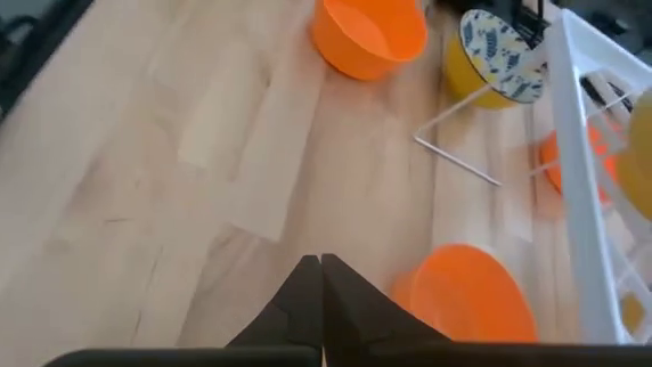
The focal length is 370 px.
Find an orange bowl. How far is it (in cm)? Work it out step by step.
Position in the image: (369, 33)
Edges: (312, 39), (426, 39)
Size in pixels = 426 − 312 = 114 px
True size ≈ 11.5 cm
Distance = focal length × true size / size in pixels = 370 × 11.5 / 114 = 37.3 cm
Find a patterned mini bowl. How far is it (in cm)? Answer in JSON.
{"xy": [488, 47], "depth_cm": 43.0}
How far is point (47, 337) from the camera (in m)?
0.196
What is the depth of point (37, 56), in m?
0.249
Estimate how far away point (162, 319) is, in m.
0.223
